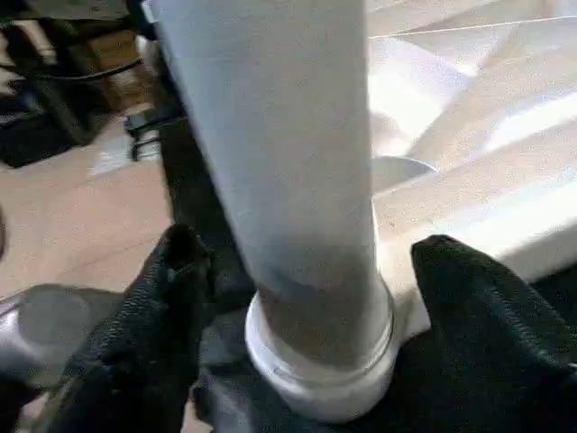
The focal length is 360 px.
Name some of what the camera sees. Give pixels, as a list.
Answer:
- white leg [289, 180]

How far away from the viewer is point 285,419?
0.181m
